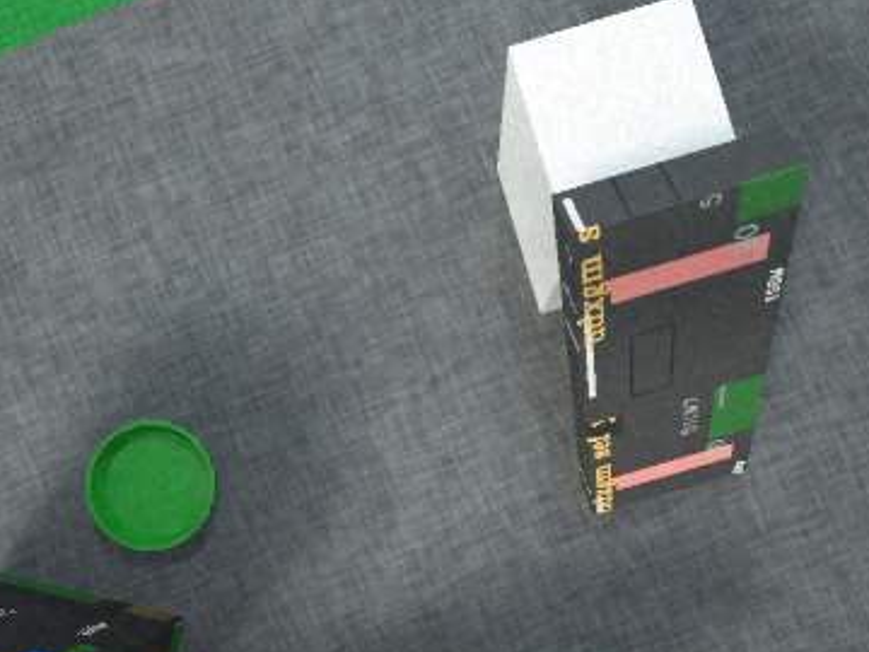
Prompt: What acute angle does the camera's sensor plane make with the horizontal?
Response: about 9°

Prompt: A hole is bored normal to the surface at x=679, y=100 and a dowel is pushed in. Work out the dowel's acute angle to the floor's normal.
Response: about 0°

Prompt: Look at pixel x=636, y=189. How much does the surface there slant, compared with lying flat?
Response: about 33°

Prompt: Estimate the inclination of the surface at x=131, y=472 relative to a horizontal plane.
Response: about 0°

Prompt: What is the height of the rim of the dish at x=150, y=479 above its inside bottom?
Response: about 10 millimetres

